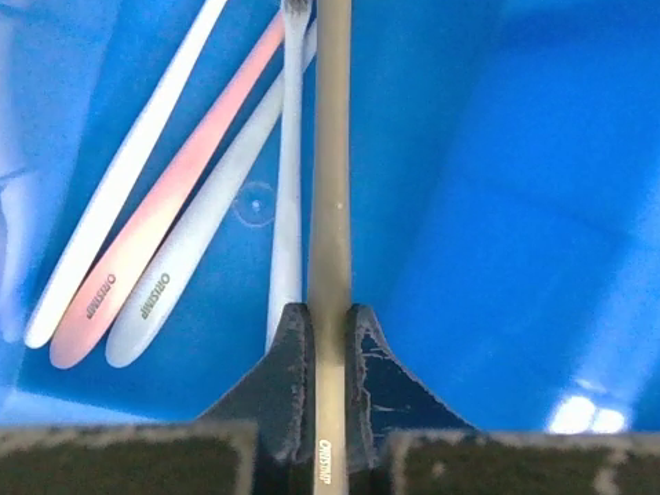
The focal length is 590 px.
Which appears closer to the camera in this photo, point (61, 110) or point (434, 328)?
point (61, 110)

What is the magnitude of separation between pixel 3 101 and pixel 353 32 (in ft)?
0.401

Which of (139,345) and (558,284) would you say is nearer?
(558,284)

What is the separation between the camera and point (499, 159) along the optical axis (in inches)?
7.50

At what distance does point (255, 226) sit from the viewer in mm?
220

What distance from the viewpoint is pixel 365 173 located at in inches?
8.78

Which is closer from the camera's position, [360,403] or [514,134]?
[360,403]

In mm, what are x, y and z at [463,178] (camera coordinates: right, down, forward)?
(48, -25, 212)

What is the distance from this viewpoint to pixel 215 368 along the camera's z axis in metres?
0.231

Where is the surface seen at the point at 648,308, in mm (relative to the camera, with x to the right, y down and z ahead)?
(72, 14, 131)

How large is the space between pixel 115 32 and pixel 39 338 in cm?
10.7

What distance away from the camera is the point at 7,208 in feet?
0.493

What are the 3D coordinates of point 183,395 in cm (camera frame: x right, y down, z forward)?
(-5.6, 5.7, 23.1)

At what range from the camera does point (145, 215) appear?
20.6 centimetres

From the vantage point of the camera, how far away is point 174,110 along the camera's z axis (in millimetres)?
202

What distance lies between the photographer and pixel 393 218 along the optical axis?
9.05 inches

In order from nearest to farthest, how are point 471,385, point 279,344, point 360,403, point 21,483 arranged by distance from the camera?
point 21,483 < point 360,403 < point 279,344 < point 471,385

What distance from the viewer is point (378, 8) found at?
0.682ft

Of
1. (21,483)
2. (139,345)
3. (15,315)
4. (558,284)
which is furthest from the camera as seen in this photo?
(139,345)

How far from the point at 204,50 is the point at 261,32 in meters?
0.020

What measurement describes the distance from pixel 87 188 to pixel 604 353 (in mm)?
168

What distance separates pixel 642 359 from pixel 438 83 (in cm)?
12.6
